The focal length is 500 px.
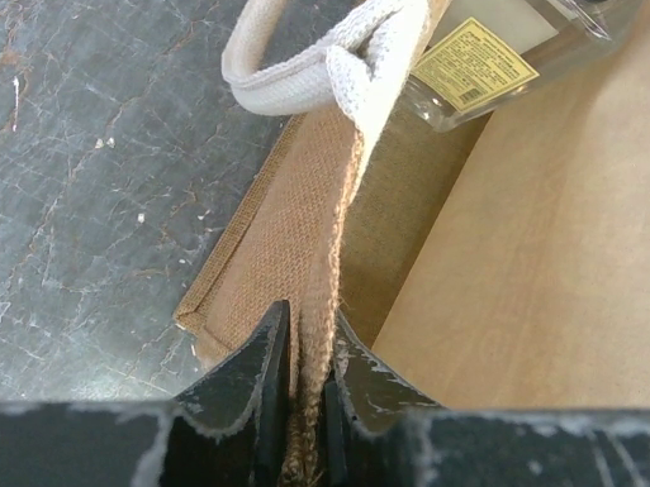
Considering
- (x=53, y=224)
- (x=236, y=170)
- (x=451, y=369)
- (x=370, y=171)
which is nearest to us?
(x=451, y=369)

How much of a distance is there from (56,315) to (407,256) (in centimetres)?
24.0

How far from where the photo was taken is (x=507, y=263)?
28.4 centimetres

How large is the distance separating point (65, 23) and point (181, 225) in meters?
0.148

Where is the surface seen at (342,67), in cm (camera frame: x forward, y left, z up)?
(11.0, -0.4, 3.9)

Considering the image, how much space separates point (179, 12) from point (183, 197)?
0.126 metres

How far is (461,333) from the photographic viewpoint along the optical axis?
282 mm

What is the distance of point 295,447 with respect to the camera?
0.332 feet

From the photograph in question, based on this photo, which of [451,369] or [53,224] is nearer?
[451,369]

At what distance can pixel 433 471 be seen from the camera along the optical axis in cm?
3.2

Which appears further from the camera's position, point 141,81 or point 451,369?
point 141,81

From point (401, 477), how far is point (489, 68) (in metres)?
0.289

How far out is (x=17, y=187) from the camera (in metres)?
0.295

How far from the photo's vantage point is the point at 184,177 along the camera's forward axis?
0.325 m

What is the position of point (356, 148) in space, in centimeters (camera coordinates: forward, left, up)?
(11.9, -0.8, 2.3)

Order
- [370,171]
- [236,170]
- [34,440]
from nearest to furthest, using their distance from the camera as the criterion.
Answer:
[34,440], [236,170], [370,171]

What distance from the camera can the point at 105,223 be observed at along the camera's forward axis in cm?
30.9

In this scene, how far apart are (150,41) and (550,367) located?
0.304m

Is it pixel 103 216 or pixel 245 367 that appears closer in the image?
pixel 245 367

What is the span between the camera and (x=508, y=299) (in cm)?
26.6

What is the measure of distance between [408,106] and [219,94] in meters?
0.140

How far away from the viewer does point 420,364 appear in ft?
0.975

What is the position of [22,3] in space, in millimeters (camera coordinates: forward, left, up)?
(299, 189, 150)
